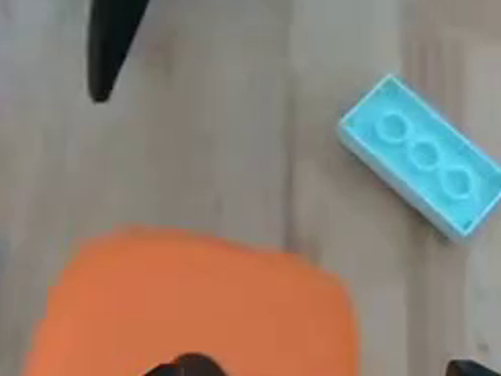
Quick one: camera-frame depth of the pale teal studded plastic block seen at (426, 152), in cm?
approximately 25.4 cm
